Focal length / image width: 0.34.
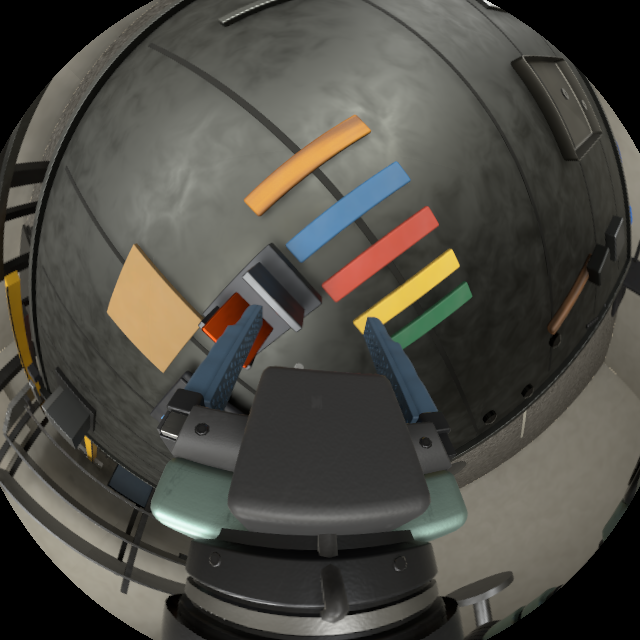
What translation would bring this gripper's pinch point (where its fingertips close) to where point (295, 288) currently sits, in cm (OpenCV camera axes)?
(-2.6, -3.9, 9.5)

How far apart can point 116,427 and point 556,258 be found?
1.449 metres

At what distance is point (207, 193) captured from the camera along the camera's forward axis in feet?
0.740

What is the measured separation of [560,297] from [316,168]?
601 millimetres

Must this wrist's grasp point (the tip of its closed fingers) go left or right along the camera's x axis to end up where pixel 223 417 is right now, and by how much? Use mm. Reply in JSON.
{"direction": "left", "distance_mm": 25}

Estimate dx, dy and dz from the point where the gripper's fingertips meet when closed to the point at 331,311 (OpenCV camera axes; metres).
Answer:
(0.020, -0.012, 0.135)

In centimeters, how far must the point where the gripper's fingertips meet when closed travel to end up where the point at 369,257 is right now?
13.9

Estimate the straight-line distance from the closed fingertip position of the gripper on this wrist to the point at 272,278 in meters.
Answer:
0.106

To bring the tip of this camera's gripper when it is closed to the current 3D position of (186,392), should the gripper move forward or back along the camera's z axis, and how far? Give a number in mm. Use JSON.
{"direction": "back", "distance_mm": 99}

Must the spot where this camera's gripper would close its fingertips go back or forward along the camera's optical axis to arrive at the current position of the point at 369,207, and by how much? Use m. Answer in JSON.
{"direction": "forward", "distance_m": 0.064}

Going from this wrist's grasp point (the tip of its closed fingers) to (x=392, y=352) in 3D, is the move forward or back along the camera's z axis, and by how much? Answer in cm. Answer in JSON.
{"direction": "back", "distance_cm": 4.7}

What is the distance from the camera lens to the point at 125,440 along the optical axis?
55.6cm

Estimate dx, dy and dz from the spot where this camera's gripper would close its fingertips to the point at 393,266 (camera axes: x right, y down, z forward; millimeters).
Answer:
(102, -71, 102)

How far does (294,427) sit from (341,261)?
258 millimetres

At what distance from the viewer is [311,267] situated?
0.904 feet

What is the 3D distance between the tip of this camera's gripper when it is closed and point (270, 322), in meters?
0.130

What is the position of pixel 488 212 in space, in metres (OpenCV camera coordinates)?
(0.256, -0.163, 0.231)

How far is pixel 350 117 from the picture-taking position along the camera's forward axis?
17.9 cm

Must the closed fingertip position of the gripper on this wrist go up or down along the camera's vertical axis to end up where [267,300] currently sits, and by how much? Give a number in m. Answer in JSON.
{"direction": "up", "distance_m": 0.020}

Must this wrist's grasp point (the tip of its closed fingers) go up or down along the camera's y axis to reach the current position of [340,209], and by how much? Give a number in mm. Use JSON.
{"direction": "up", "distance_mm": 132}
